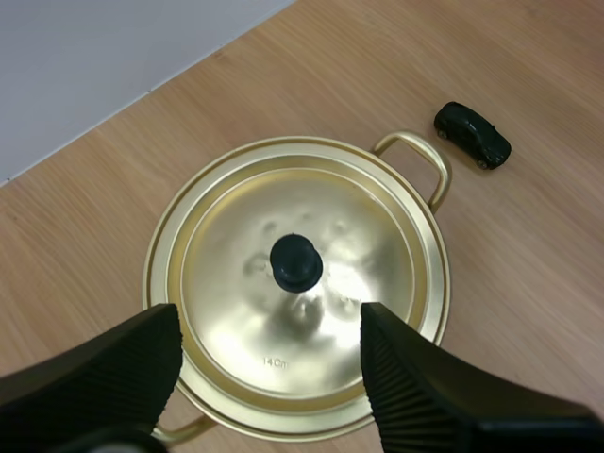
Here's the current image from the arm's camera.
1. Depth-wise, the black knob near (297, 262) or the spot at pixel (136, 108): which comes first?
The black knob near (297, 262).
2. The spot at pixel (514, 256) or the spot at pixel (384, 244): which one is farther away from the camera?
The spot at pixel (514, 256).
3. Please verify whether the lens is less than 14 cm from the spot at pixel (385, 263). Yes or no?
No.
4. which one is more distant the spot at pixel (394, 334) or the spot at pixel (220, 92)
The spot at pixel (220, 92).
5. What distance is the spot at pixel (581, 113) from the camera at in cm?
32.9 cm.
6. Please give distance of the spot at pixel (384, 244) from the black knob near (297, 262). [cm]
5.9 cm.
